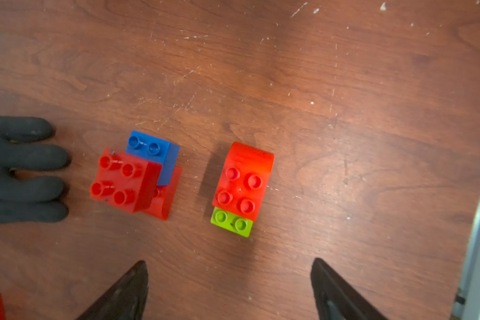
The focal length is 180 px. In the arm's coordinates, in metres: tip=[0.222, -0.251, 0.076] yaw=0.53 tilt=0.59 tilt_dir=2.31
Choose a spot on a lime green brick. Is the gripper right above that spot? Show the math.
Lime green brick: pixel (225, 219)
Spot straight below the gripper: (240, 236)
Offset right in the image ≈ -0.011 m
Offset up in the image ≈ 0.012 m
Image right, in the arm's axes = (cos(yaw), sin(yaw)) = (cos(0.53), sin(0.53)) = (0.863, 0.506)
Image up, in the arm's axes = (-sin(yaw), cos(yaw)) = (-0.506, 0.863)
Move = offset right · image right + offset up · image up = -0.011 · (0.863, 0.506) + 0.012 · (-0.506, 0.863) = (-0.016, 0.005) m
Target = tip + move = (0.222, -0.251) + (-0.016, 0.005) = (0.206, -0.246) m
Distance to move = √((-0.016)² + 0.005²) = 0.017 m
Lined up (within 0.02 m)? 0.017 < 0.02, so yes
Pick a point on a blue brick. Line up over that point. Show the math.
Blue brick: pixel (146, 147)
Spot straight below the gripper: (240, 236)
Offset right in the image ≈ -0.065 m
Offset up in the image ≈ 0.063 m
Image right, in the arm's axes = (cos(yaw), sin(yaw)) = (cos(0.53), sin(0.53)) = (0.863, 0.506)
Image up, in the arm's axes = (-sin(yaw), cos(yaw)) = (-0.506, 0.863)
Move = offset right · image right + offset up · image up = -0.065 · (0.863, 0.506) + 0.063 · (-0.506, 0.863) = (-0.088, 0.021) m
Target = tip + move = (0.222, -0.251) + (-0.088, 0.021) = (0.134, -0.230) m
Distance to move = √((-0.088)² + 0.021²) = 0.090 m
Lined up before moving (within 0.02 m)? 0.090 ≥ 0.02, so no
